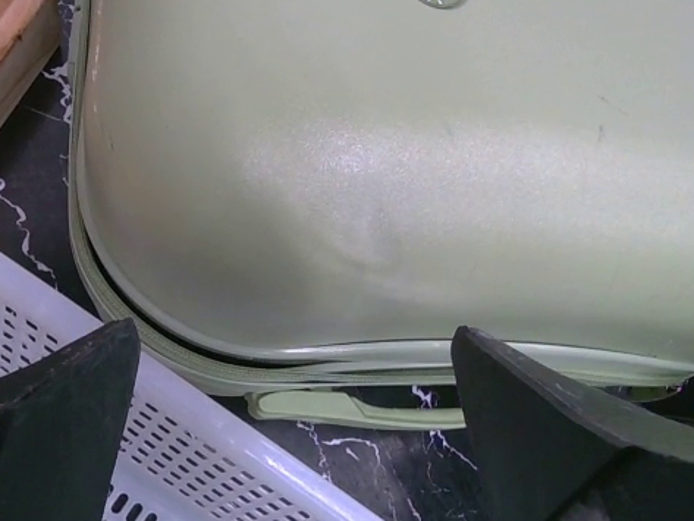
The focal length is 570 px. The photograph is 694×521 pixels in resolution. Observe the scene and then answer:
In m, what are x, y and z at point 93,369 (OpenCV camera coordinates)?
(-0.051, 0.022, 0.111)

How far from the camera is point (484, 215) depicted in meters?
0.192

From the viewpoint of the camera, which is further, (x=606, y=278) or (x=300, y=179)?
(x=606, y=278)

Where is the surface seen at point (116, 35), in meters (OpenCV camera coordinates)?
(-0.076, -0.074, 0.182)

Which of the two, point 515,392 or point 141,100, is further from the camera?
point 141,100

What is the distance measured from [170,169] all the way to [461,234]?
9.5cm

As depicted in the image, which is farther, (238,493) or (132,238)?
(238,493)

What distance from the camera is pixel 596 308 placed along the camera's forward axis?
0.228 meters

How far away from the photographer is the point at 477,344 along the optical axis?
13.3 centimetres

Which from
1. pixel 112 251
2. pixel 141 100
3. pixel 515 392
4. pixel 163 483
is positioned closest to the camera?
pixel 515 392

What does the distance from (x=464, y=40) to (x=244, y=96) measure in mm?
79

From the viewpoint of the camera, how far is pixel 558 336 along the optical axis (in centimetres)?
24.5

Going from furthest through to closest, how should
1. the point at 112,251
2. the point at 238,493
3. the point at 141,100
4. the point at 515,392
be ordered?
the point at 238,493, the point at 112,251, the point at 141,100, the point at 515,392

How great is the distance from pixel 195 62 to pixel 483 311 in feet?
0.431

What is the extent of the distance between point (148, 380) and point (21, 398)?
0.445ft

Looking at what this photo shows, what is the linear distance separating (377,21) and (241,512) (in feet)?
0.753

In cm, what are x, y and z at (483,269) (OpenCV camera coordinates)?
(4.6, 0.3, 19.9)

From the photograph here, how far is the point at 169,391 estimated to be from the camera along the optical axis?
219 mm

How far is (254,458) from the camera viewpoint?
23.3cm

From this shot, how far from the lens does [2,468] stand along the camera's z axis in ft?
0.249

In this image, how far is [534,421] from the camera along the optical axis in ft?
0.333

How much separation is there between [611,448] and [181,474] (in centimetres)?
23.9

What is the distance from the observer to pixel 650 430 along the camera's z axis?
0.085 metres
